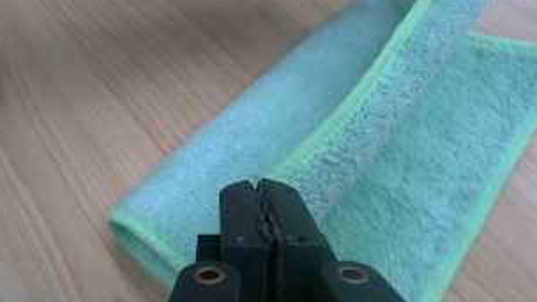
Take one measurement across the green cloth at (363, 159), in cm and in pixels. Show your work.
Physical size ≈ 14.1 cm
Endpoints: (275, 65), (460, 262)
Size in pixels = √((460 − 275)² + (262 − 65)²) = 270 px
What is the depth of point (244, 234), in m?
0.081
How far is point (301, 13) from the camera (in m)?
0.265
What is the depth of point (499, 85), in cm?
23.2
